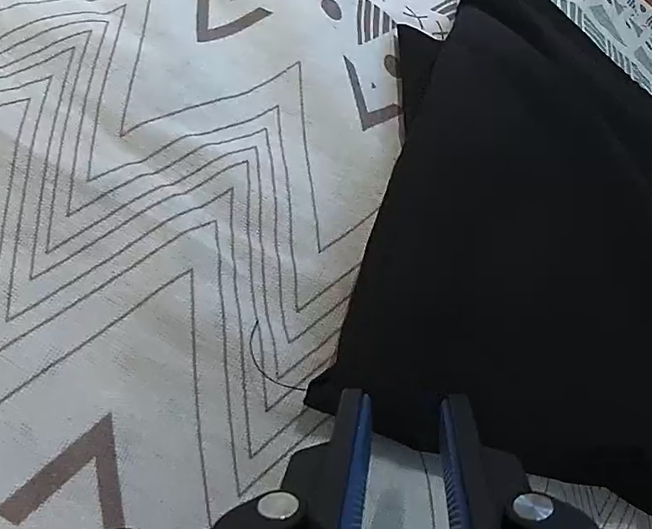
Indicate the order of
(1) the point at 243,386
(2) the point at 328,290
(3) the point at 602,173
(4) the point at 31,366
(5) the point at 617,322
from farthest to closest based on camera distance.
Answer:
(3) the point at 602,173, (5) the point at 617,322, (2) the point at 328,290, (1) the point at 243,386, (4) the point at 31,366

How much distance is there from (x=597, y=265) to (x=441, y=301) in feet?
0.330

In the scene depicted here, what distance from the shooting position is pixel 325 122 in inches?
8.33

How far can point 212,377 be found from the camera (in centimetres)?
14.9

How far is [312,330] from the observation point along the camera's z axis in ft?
0.557

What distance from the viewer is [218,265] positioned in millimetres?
165

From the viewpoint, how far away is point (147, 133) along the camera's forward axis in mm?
172

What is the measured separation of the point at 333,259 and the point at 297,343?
0.117ft

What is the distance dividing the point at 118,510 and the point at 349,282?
109 millimetres

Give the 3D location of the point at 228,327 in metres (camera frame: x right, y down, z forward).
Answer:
(-0.030, 0.019, 0.157)

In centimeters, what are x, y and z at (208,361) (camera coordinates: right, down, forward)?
(-3.5, 2.8, 15.0)

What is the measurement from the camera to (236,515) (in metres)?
0.074

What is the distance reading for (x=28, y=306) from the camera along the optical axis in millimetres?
131

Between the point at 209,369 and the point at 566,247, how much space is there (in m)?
0.170

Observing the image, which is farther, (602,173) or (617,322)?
(602,173)

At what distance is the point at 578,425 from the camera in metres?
0.186

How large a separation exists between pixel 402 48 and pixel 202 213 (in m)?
0.160

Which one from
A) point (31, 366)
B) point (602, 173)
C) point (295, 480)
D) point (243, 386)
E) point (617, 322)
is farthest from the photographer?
point (602, 173)

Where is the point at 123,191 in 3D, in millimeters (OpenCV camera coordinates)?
(-67, -24, 159)

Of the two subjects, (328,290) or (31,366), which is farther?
(328,290)

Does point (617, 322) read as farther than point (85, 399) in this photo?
Yes

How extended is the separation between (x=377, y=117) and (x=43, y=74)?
14.4cm

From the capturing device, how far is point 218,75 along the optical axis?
19.8 cm
